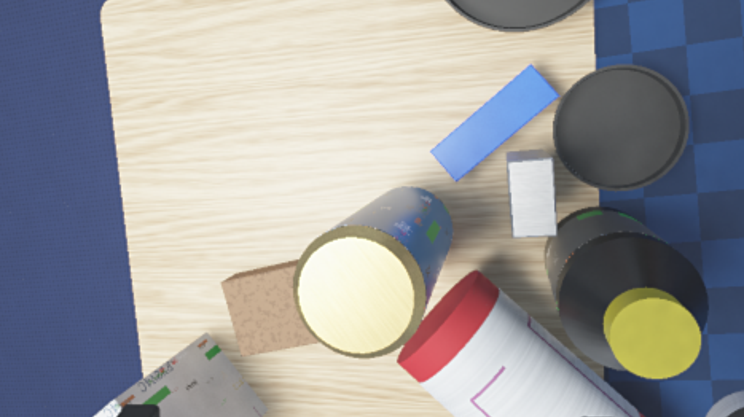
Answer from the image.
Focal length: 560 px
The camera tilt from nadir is 16°.
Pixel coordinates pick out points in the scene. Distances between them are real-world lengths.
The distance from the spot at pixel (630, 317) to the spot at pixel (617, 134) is 13.5 cm.
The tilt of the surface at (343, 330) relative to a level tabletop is 0°.
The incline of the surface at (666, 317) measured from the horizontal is 0°.
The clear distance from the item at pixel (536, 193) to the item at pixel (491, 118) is 0.5 cm.
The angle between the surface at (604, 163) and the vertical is 90°.
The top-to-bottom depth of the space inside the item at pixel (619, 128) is 0.8 cm.
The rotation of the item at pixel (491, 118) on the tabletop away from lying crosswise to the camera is 42°.
